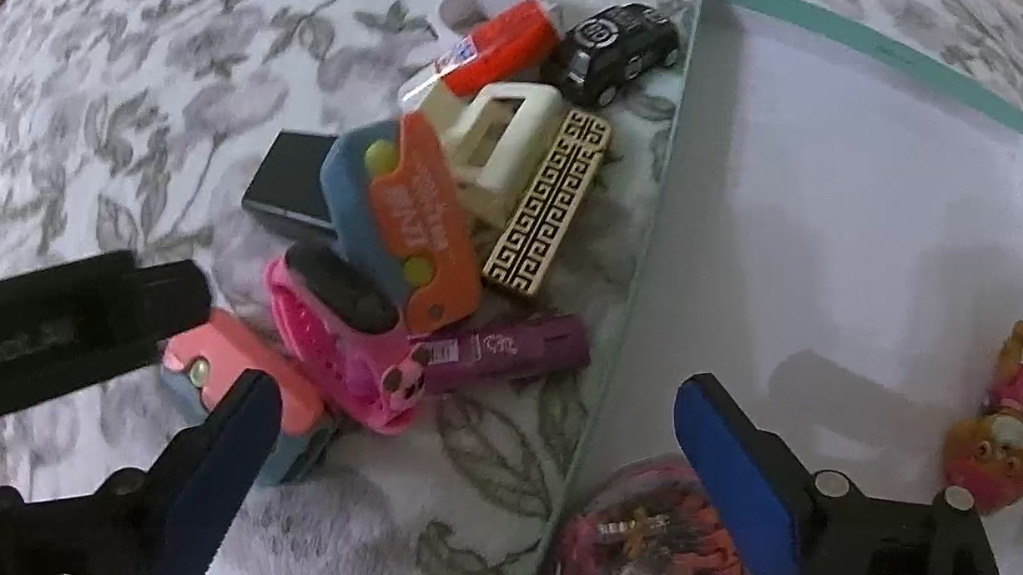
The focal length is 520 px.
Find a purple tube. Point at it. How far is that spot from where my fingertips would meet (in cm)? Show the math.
Where the fingertips would meet: at (477, 369), depth ≈ 12.9 cm
Purple tube: at (504, 350), depth ≈ 16.3 cm
Ahead = object depth - fingertip depth = 16.3 - 12.9 = 3.4 cm
Right of the fingertips ≈ 0.9 cm
Down from the fingertips ≈ 0.3 cm
Distance = sqrt(ahead^2 + right^2 + down^2) = sqrt(3.4^2 + 0.9^2 + 0.3^2) = 3.5 cm
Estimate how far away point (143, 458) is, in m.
0.167
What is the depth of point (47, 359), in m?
0.064
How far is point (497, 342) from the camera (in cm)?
16.4
